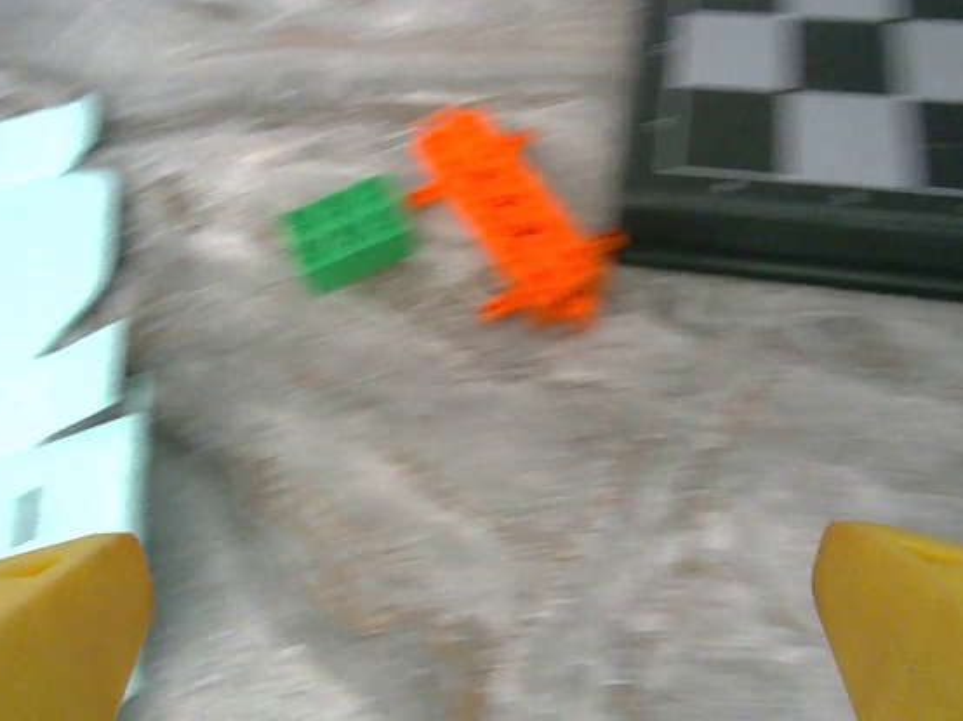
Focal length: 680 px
Q1. If this photo were rotated 90 degrees clockwise, would the orange toy brick at pixel (551, 264) be above or below the green toy brick at pixel (355, 233)?
A1. below

Q2. If the image were wrongly displayed as its mirror image, which way would one look from the green toy brick at pixel (355, 233) to find the orange toy brick at pixel (551, 264), left or right?
A2. left

